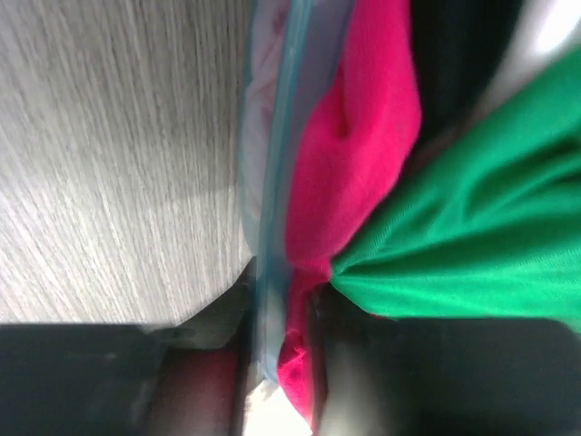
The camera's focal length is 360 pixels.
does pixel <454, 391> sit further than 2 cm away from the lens Yes
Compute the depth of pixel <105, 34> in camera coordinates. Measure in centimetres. 11.2 cm
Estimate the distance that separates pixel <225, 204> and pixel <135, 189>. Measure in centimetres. 4.6 cm
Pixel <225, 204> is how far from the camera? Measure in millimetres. 183 mm
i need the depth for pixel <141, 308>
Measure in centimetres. 20.0 cm
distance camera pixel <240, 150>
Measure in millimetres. 164 mm
